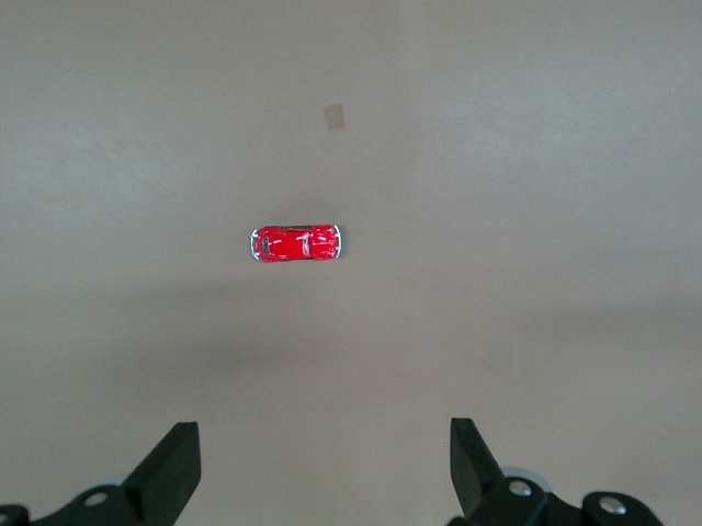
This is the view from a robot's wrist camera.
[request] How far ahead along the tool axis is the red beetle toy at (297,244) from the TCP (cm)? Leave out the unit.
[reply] 38
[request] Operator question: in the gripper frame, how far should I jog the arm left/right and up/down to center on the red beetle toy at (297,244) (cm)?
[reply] left: 6; up: 6
